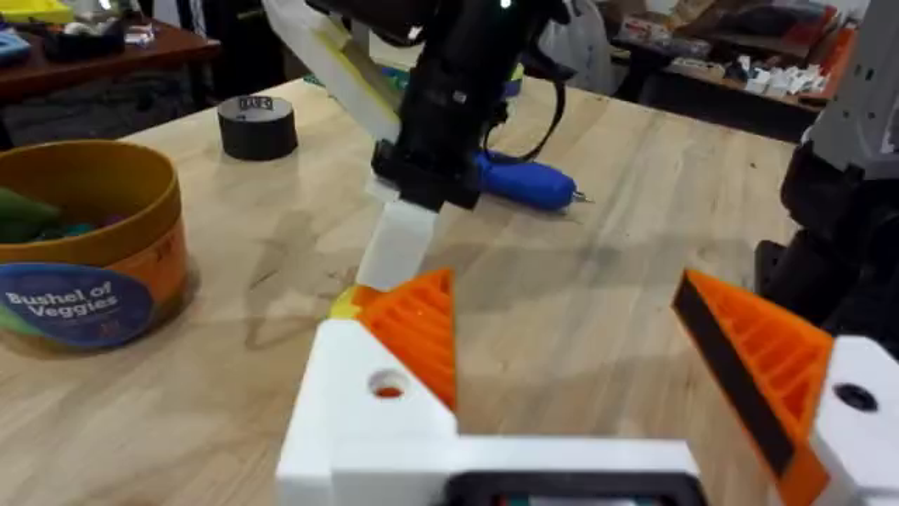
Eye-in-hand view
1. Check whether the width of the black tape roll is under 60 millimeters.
No.
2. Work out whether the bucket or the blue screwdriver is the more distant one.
Looks like the blue screwdriver.
